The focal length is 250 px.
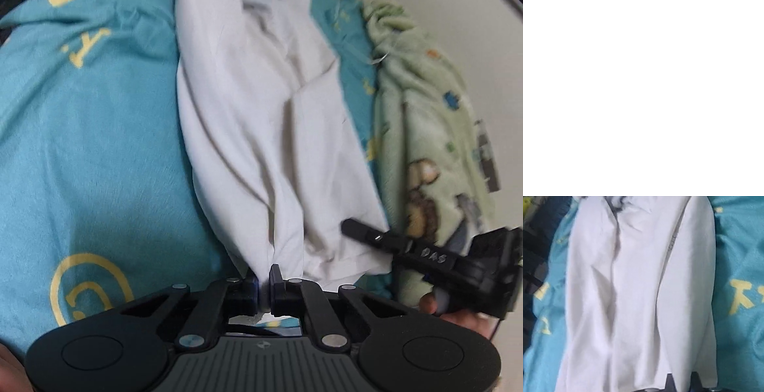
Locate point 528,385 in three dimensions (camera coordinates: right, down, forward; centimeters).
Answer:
(-21.1, 15.5, 38.9)

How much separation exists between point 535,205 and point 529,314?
777 mm

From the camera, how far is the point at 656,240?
236mm

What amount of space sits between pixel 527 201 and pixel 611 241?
45.04 inches

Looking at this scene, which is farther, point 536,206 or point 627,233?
point 536,206

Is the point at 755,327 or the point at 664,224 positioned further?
the point at 664,224

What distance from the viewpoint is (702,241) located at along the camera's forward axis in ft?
0.70

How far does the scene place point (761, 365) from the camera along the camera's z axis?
156 millimetres

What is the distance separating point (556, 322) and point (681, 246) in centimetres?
27.8

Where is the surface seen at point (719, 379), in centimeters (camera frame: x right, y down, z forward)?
(5.5, 6.3, 17.0)

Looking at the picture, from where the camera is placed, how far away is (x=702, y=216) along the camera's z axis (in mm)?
234

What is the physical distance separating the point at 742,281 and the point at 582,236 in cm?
30.2

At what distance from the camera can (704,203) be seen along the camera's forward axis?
0.25 m

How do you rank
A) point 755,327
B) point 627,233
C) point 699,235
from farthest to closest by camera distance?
point 627,233
point 699,235
point 755,327

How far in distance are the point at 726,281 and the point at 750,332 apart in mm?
52

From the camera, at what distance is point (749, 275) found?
0.617ft

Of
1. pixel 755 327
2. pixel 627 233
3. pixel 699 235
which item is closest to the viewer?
pixel 755 327

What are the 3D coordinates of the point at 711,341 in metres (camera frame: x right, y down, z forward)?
(0.050, 0.035, 0.177)

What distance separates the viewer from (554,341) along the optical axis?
0.37 meters

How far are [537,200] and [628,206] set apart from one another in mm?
986

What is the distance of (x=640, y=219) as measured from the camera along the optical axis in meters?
0.35

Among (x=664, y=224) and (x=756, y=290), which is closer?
(x=756, y=290)

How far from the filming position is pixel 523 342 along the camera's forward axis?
157.3 centimetres
